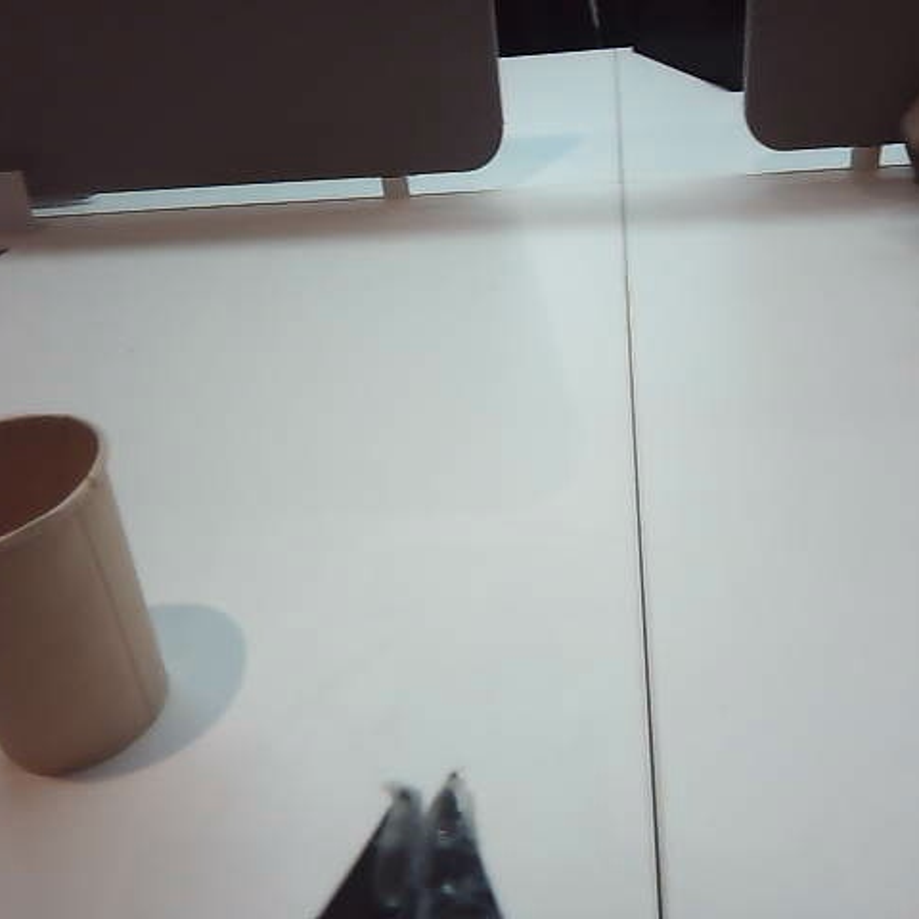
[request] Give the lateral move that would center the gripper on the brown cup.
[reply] Probably 125 mm to the left.
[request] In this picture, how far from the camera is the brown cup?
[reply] Maybe 231 mm.
